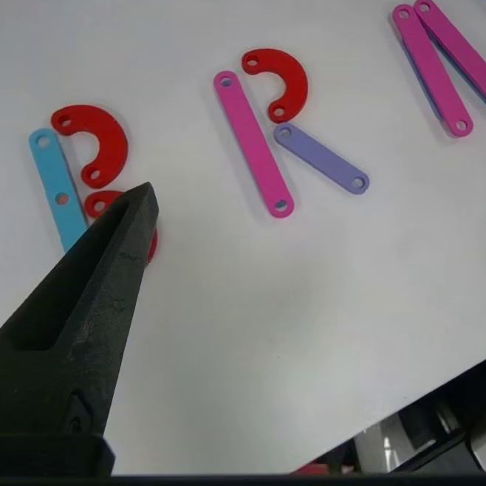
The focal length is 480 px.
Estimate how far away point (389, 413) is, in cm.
34.1
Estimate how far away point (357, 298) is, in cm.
36.1
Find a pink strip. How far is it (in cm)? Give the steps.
Location: (275, 193)
Edges: (221, 71), (285, 217)
Size in the image = √((285 − 221)² + (217 − 71)²) = 159 px
Real size ≈ 13.1 cm
Depth = focal length × real size ÷ size in the image = 480 × 13.1 ÷ 159 = 39.5 cm
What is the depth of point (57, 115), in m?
0.37
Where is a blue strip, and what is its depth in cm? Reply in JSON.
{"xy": [42, 141], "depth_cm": 36.8}
